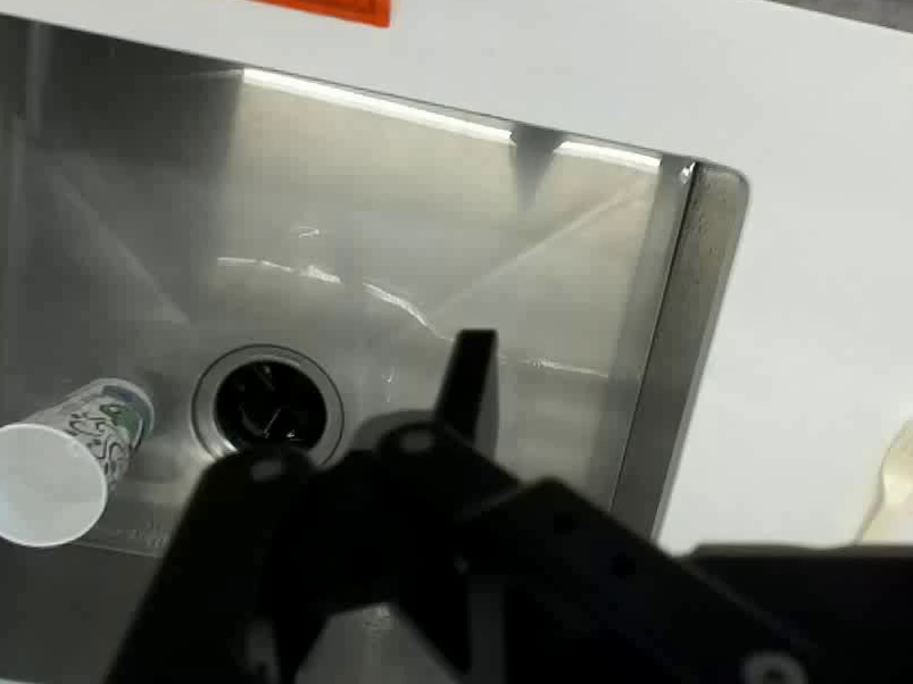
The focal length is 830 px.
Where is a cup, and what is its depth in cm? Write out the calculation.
Location: (46, 466)
Endpoints: (38, 411), (94, 523)
Size in pixels = sqrt((94 - 38)**2 + (523 - 411)**2) = 125 px
Real size ~ 8.1 cm
Depth = focal length * real size / size in pixels = 830 * 8.1 / 125 = 53.8 cm
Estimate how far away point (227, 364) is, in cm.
62.7
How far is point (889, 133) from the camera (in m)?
0.429
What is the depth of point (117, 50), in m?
0.566
